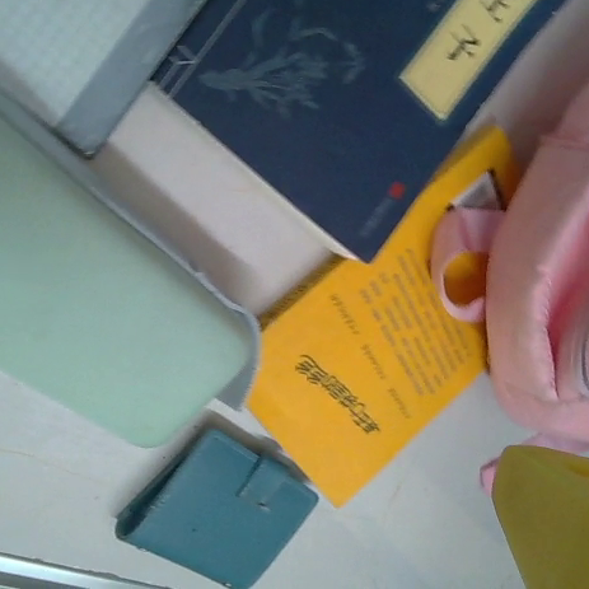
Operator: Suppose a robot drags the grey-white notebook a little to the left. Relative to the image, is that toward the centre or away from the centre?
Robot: away from the centre
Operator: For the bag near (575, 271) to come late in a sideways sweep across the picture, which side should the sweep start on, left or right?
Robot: left
